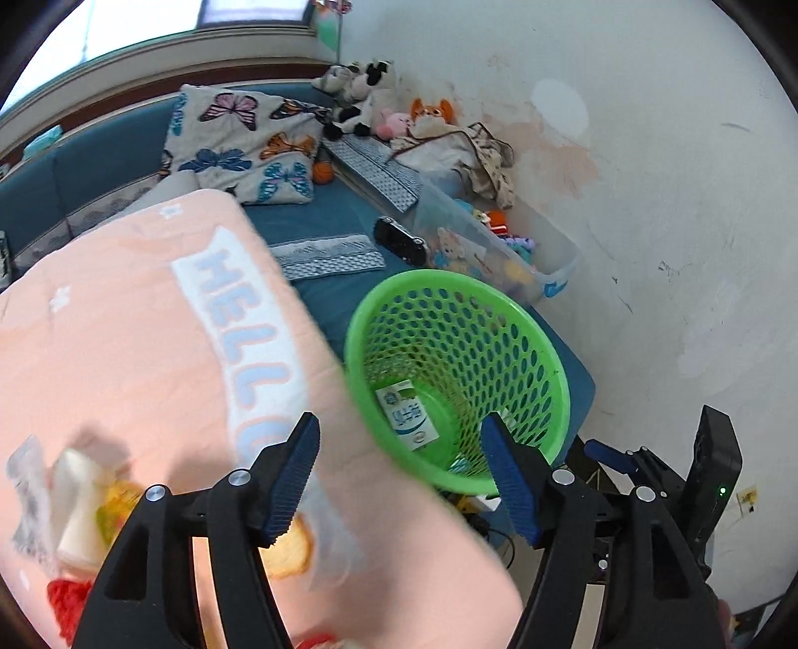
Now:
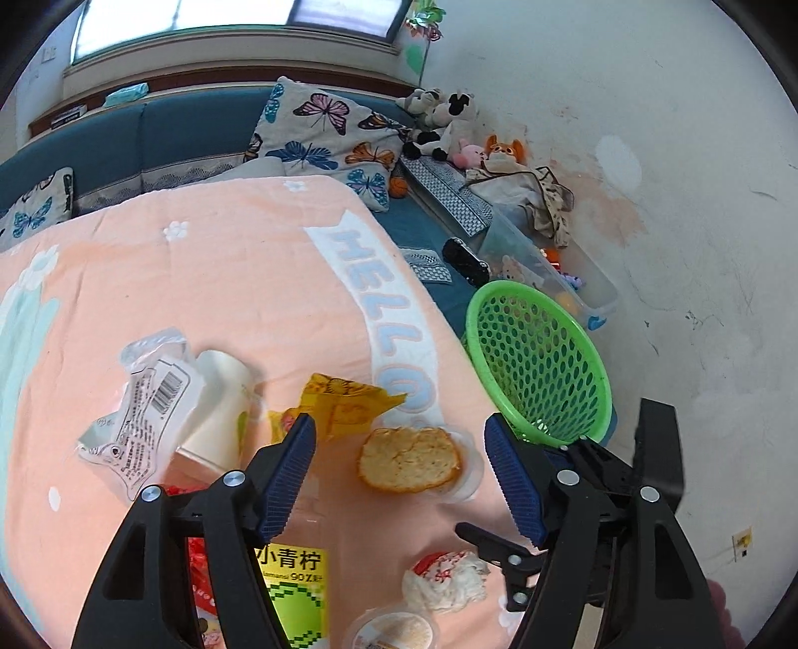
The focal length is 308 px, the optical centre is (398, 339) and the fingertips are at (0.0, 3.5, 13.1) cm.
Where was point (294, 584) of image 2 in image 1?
out of view
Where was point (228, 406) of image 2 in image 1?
[83, 506]
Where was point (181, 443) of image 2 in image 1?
[57, 545]
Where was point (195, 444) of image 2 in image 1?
[67, 544]
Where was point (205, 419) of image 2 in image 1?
[67, 523]
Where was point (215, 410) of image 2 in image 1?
[72, 514]
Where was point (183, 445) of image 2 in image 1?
[60, 546]
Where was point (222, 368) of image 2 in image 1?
[73, 468]
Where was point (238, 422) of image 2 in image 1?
[96, 519]
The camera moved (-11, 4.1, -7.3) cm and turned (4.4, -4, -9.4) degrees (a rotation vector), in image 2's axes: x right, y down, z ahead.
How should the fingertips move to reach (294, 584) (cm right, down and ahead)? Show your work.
In image 1: out of view, so can't triangulate
Estimated depth: about 13.0 cm
Right of the camera: about -6.1 cm
Down from the camera: about 14.5 cm
From the fingertips = (right, down, depth) - fingertips = (-6.1, 14.5, 13.0) - (0.0, 3.5, 13.1) = (-6.1, 11.0, -0.1) cm
Between the fingers? no
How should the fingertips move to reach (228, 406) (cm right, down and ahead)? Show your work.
In image 1: (83, 506)
Lens distortion: too large to triangulate
Estimated depth: about 17.6 cm
Right of the camera: about -11.1 cm
Down from the camera: about 4.4 cm
From the fingertips = (right, down, depth) - fingertips = (-11.1, 4.4, 17.6) - (0.0, 3.5, 13.1) = (-11.1, 0.9, 4.5) cm
Between the fingers? no
